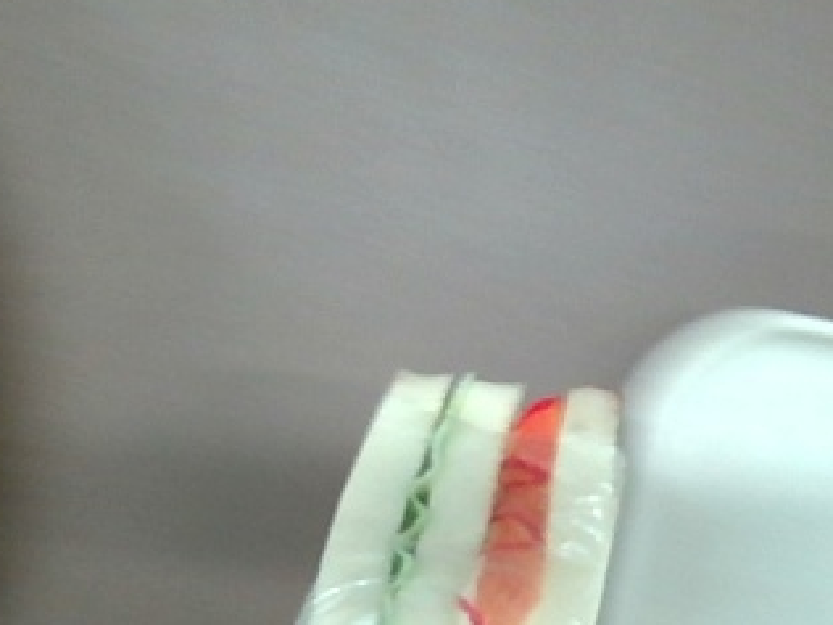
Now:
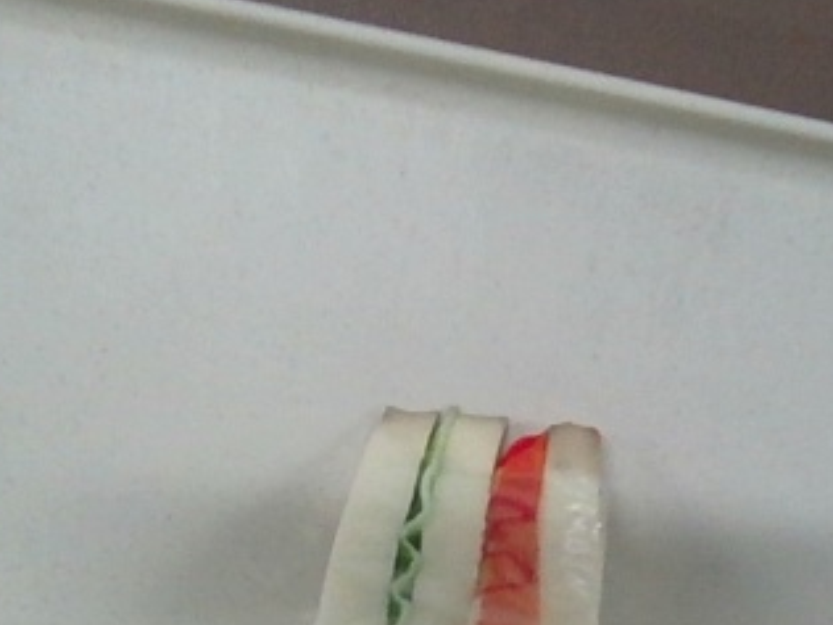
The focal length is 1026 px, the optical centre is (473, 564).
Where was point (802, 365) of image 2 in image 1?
out of view
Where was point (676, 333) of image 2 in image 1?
out of view
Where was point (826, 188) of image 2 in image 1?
out of view
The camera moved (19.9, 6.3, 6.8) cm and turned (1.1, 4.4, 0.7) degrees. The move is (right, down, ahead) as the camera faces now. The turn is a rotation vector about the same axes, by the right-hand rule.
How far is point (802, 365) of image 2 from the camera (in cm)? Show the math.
Same point in image 1: out of view, so can't triangulate
Depth by eye ≈ 21.3 cm
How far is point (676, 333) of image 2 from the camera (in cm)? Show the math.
Same point in image 1: out of view, so can't triangulate
Depth by eye ≈ 21.0 cm
